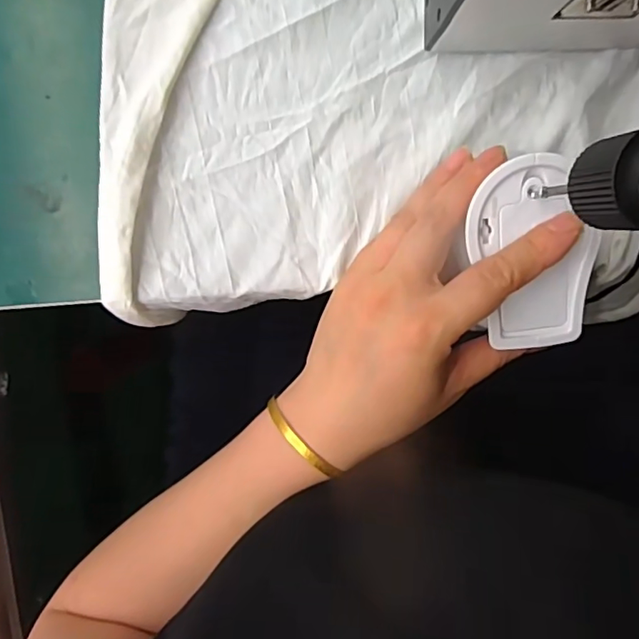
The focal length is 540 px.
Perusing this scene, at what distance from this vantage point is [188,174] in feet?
0.94

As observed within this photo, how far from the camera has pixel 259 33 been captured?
0.28 metres

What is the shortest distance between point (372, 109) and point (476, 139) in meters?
0.06

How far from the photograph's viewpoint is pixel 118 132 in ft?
0.89

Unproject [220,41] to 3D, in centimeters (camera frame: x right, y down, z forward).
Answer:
(-5.1, -14.4, 27.8)

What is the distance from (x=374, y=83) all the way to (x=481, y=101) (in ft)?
0.19

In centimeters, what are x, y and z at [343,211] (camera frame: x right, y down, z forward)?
(1.3, -5.8, 28.8)

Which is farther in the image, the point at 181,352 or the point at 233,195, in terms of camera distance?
the point at 181,352

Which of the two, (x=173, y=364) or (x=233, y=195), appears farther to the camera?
(x=173, y=364)

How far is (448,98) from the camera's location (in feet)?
0.94

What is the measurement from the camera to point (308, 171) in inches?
11.36

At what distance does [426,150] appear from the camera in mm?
288

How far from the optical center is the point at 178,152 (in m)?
0.28

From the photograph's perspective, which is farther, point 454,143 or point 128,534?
point 128,534

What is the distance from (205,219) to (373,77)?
4.60 inches

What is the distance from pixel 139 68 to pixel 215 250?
0.10 meters

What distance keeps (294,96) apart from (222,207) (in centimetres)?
7.0

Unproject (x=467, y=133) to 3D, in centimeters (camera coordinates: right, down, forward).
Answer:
(7.9, -10.0, 28.7)

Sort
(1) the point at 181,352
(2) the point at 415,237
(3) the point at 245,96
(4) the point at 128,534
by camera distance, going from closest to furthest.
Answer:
(2) the point at 415,237 → (3) the point at 245,96 → (4) the point at 128,534 → (1) the point at 181,352

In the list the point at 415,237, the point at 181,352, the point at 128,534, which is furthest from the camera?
the point at 181,352

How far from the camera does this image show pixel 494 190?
0.24 m

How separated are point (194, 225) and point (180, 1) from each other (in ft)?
0.37

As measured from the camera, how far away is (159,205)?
0.29 metres
